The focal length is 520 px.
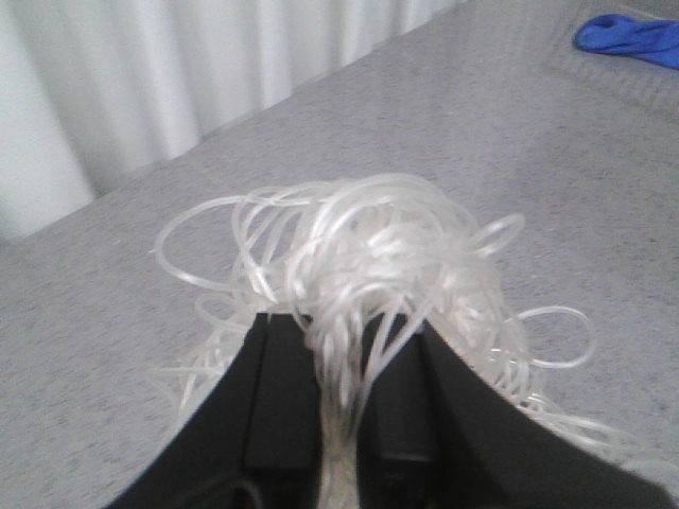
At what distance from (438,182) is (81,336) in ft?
1.175

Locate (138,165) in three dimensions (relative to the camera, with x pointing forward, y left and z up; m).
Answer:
(0.561, 0.217, 0.070)

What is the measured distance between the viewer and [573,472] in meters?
0.064

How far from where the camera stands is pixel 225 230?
49.4cm

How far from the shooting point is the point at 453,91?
2.156 ft

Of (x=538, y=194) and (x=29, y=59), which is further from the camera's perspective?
(x=538, y=194)

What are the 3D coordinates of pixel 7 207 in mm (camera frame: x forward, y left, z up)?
(478, 303, 22)

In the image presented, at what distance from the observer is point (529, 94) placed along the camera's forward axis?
2.142 feet

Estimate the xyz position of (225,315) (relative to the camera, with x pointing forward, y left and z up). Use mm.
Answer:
(428, 95, -70)

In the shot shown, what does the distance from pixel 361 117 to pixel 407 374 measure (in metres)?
0.550

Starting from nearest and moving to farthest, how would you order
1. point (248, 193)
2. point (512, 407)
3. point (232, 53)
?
point (512, 407)
point (248, 193)
point (232, 53)

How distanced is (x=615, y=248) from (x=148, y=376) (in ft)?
1.372

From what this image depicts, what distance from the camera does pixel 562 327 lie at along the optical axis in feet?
1.395

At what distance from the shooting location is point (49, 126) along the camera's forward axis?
44.5cm

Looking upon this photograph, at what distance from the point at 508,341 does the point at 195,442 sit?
374 millimetres

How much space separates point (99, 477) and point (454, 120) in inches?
19.49

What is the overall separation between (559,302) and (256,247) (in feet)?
0.884

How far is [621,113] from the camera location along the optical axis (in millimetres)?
627

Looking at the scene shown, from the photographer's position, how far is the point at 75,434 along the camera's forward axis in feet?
1.190

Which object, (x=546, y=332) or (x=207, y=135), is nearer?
(x=546, y=332)

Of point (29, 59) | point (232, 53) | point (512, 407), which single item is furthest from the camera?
point (232, 53)

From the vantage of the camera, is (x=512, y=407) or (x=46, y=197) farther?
(x=46, y=197)

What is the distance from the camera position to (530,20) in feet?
2.582
